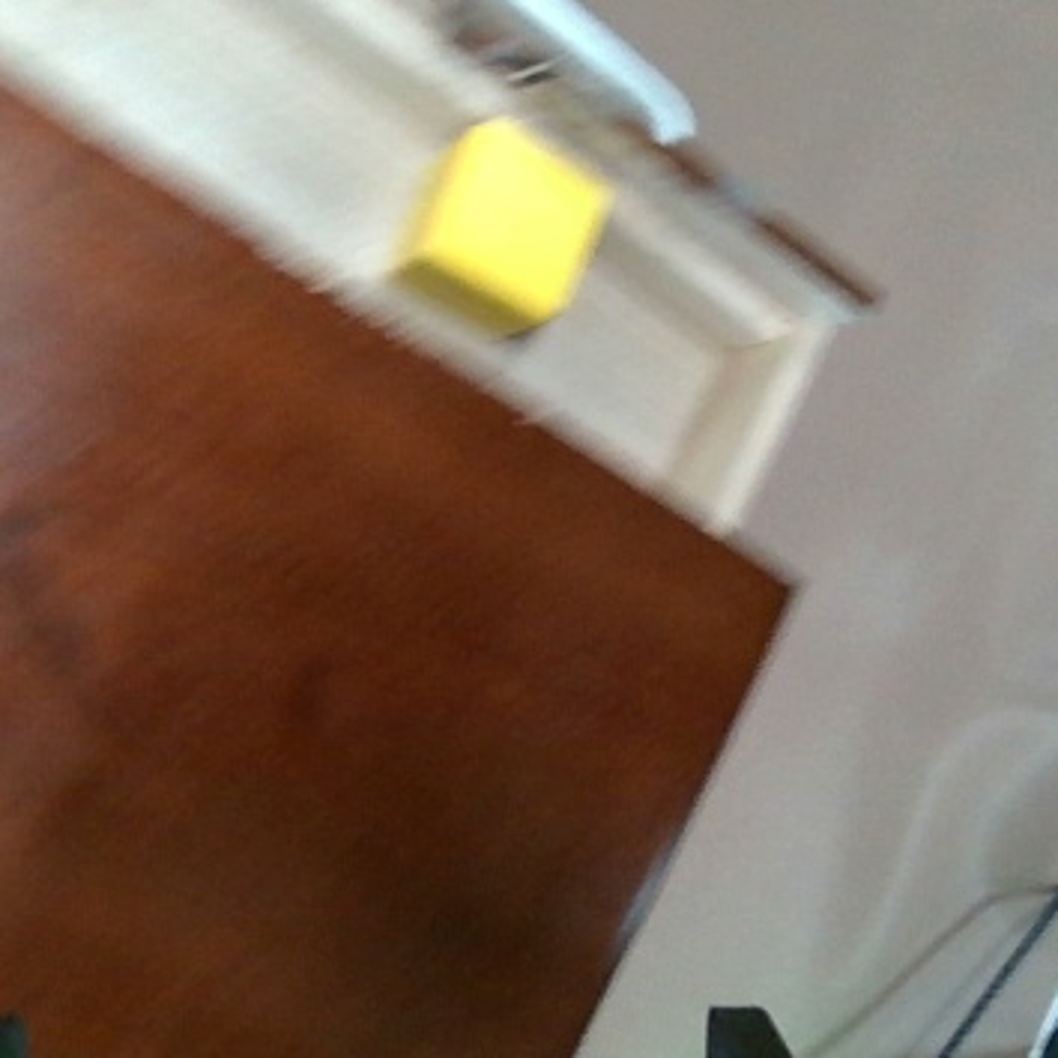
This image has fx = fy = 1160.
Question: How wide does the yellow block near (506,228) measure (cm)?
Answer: 6.1 cm

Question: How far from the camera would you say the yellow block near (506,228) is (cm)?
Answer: 38.2 cm

